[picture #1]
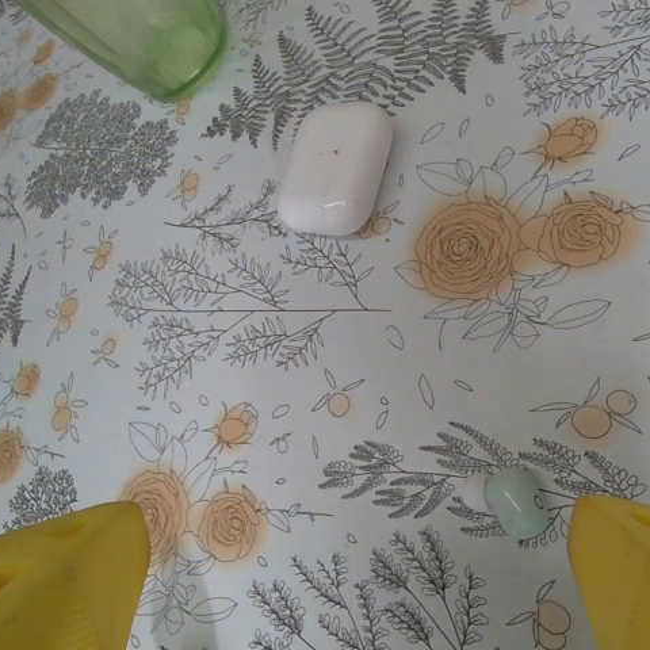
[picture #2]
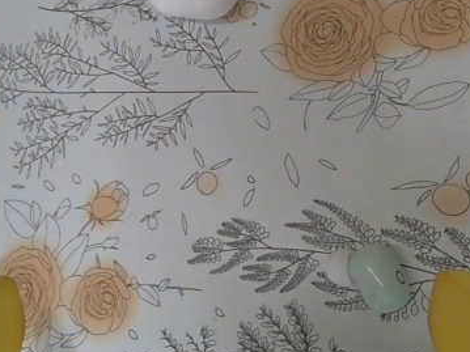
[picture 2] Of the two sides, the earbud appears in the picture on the right.
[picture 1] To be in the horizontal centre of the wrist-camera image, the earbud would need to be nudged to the left.
